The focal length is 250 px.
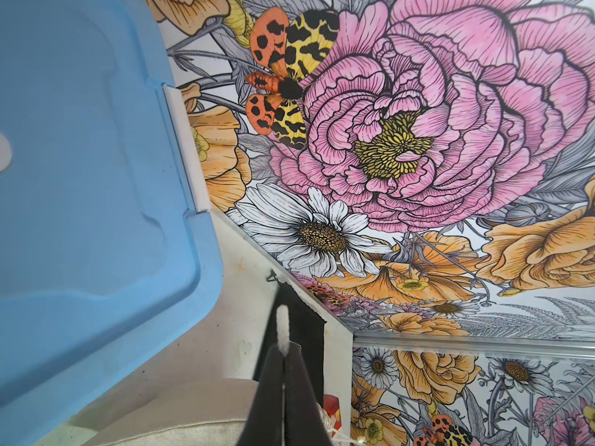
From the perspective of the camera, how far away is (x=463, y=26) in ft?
0.70

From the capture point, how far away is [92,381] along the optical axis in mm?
125

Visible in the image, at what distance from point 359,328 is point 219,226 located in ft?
2.25

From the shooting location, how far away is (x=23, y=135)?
0.382 feet

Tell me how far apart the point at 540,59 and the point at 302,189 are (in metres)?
0.28

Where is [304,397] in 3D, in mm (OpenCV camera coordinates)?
(2, 44, 70)

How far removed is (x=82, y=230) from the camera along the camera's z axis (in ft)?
0.43

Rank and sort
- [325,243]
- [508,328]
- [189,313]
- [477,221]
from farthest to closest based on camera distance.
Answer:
[508,328] → [325,243] → [477,221] → [189,313]

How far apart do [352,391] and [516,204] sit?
30.45 inches

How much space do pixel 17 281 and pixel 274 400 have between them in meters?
0.12

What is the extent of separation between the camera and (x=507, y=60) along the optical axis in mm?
231

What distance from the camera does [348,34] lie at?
22.9 centimetres

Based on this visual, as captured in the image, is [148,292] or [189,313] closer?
[148,292]

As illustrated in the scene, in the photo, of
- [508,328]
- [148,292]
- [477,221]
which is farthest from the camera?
[508,328]

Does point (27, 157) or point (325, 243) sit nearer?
point (27, 157)

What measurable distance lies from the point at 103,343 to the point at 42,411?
3.1cm

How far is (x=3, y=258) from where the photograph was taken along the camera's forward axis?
10.5 cm

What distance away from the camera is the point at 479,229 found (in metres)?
0.42

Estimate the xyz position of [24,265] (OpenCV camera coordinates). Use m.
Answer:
(-0.124, 0.018, 0.110)

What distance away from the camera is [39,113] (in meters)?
0.12

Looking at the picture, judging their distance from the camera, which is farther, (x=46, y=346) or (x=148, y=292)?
(x=148, y=292)

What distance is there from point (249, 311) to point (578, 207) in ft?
1.68

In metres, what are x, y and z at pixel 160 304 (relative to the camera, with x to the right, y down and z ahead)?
(-0.088, 0.049, 0.161)
